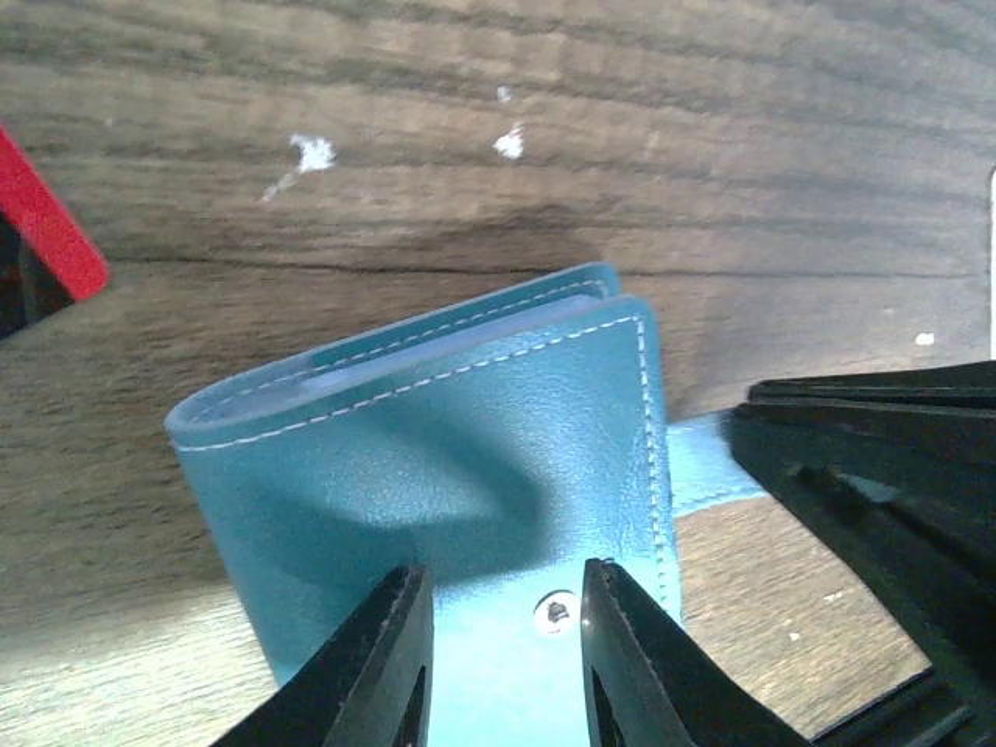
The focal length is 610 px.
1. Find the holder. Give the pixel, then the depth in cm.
434,453, 8.9 cm
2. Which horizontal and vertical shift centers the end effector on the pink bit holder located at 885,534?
This image doesn't seem to have a pink bit holder in it.
